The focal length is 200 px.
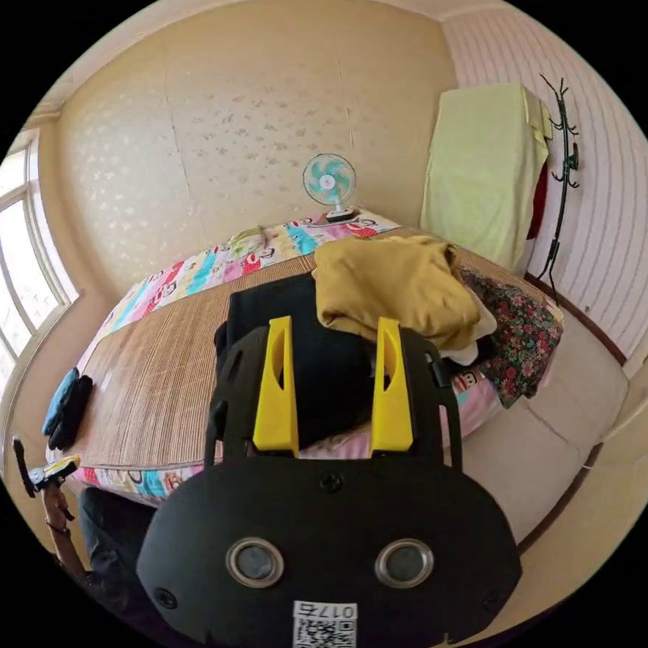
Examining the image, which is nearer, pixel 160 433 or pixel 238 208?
pixel 160 433

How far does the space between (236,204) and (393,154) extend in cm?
135.8

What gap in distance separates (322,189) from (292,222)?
35.8cm

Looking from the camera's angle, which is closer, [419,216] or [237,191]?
[237,191]

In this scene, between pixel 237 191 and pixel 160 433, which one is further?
pixel 237 191

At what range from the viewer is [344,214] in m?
1.279

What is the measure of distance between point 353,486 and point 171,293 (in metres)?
1.271

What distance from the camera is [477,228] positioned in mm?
1227

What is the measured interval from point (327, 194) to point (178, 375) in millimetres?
1353

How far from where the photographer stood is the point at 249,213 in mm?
1377

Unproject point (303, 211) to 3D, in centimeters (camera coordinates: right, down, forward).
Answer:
(-16.5, -89.2, 148.1)

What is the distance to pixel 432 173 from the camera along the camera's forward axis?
4.731ft

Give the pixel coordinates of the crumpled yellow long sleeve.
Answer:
[396, 287]

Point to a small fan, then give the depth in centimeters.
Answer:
[330,181], 117.0 centimeters

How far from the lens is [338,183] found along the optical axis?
3.861 ft

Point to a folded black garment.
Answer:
(323, 360)

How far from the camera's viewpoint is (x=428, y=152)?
1.356 meters

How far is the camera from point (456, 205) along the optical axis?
1356mm

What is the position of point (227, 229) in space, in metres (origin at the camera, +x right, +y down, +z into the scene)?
(-0.752, -0.726, 1.390)

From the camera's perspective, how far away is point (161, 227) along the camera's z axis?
3.924ft
